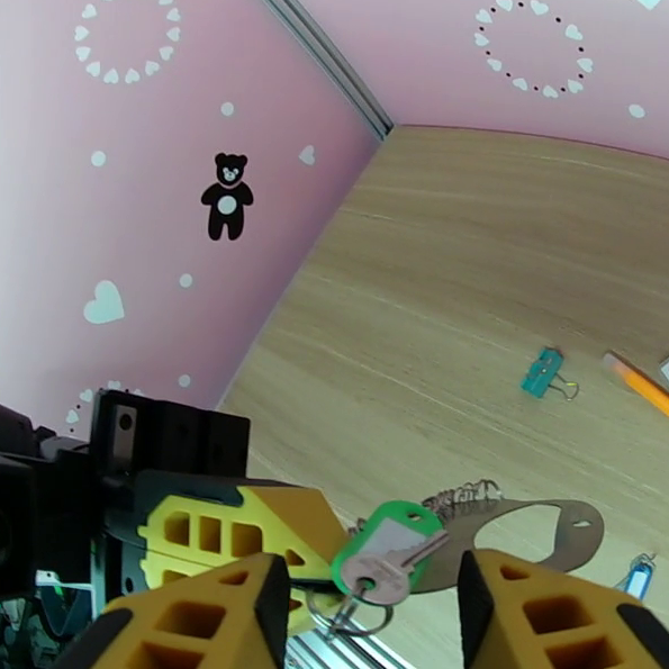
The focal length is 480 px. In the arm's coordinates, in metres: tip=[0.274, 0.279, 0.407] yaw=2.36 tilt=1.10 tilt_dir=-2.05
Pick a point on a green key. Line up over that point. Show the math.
Green key: at (397, 527)
Going straight down, the gripper lands at: (575, 571)
Error right in the picture ≈ -0.013 m
Error up in the picture ≈ 0.016 m
Picture right, in the arm's axes = (cos(yaw), sin(yaw)) = (cos(2.36), sin(2.36)) = (-0.710, 0.704)
Picture up, in the arm's axes = (-sin(yaw), cos(yaw)) = (-0.704, -0.710)
Move = error right × picture right + error up × picture up = -0.013 × (-0.710, 0.704) + 0.016 × (-0.704, -0.710) = (-0.002, -0.021) m
New position = tip + move = (0.274, 0.279) + (-0.002, -0.021) = (0.272, 0.258) m
Distance to move = √((-0.002)² + (-0.021)²) = 0.021 m
Lined up to begin with (within 0.02 m)? 0.021 ≥ 0.02, so no
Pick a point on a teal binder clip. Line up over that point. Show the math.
Teal binder clip: at (541, 378)
Going straight down, the gripper lands at: (575, 571)
Error right in the picture ≈ -0.008 m
Error up in the picture ≈ 0.210 m
Picture right, in the arm's axes = (cos(yaw), sin(yaw)) = (cos(2.36), sin(2.36)) = (-0.710, 0.704)
Picture up, in the arm's axes = (-sin(yaw), cos(yaw)) = (-0.704, -0.710)
Move = error right × picture right + error up × picture up = -0.008 × (-0.710, 0.704) + 0.210 × (-0.704, -0.710) = (-0.142, -0.155) m
New position = tip + move = (0.274, 0.279) + (-0.142, -0.155) = (0.132, 0.124) m
Distance to move = √((-0.142)² + (-0.155)²) = 0.210 m
Lined up to begin with (within 0.02 m)? 0.210 ≥ 0.02, so no
